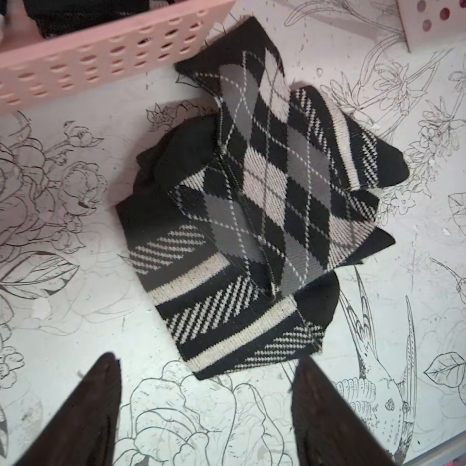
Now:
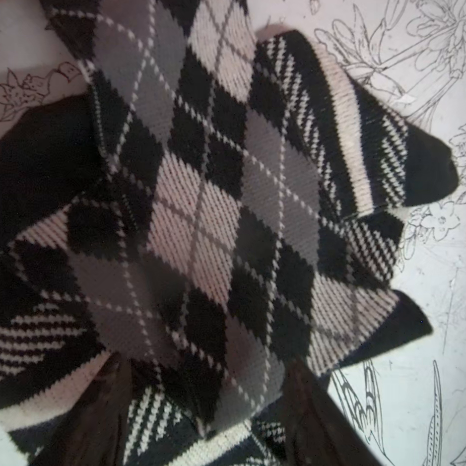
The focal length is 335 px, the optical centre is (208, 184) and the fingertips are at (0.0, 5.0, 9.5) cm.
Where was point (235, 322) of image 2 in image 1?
[288, 235]
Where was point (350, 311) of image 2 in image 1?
[350, 233]
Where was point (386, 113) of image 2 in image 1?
[364, 131]
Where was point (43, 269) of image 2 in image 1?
[190, 202]
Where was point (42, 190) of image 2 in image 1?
[191, 160]
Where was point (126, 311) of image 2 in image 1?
[230, 228]
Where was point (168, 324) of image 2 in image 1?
[255, 232]
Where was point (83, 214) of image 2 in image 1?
[210, 174]
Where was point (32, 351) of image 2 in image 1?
[177, 252]
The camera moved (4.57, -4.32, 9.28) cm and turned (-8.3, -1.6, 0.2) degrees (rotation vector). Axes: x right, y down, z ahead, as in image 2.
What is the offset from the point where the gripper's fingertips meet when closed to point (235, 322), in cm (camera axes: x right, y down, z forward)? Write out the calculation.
In image 1: (288, 235)
Lens distortion: small
With the camera's turn undone = (288, 235) rotated by (8.3, 1.6, -0.2) degrees = (297, 186)
Disparity in y = 186 - 322 = -136 px
Pixels from centre = 186 - 184 = 2 px
Depth = (focal length * move down - pixels from centre * move ahead) / disparity = (335 * (-4.32) - 2 * 9.28) / (-136) = (-1447.2 - 18.56) / (-136) = -1465.76 / (-136) = 10.8 cm
Right of the camera: about 0.9 cm
Down from the camera: about 4.2 cm
Offset = (right, down, depth) - fingertips = (0.9, 4.2, 10.8) - (0.0, 5.0, 9.5) = (0.9, -0.8, 1.3) cm
If I closed now, would that point be between the fingertips? no
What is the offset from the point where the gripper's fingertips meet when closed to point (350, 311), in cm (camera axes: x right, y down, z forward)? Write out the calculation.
In image 1: (350, 233)
Lens distortion: small
With the camera's turn undone = (350, 233) rotated by (8.3, 1.6, -0.2) degrees = (360, 184)
Disparity in y = 184 - 311 = -127 px
Pixels from centre = 184 - 184 = 0 px
Depth = (focal length * move down - pixels from centre * move ahead) / disparity = (335 * (-4.32) - 0 * 9.28) / (-127) = (-1447.2 - 0) / (-127) = -1447.2 / (-127) = 11.4 cm
Right of the camera: about 4.9 cm
Down from the camera: about 4.1 cm
Offset = (right, down, depth) - fingertips = (4.9, 4.1, 11.4) - (0.0, 5.0, 9.5) = (4.9, -0.9, 1.9) cm
If I closed now, would that point be between the fingertips? no
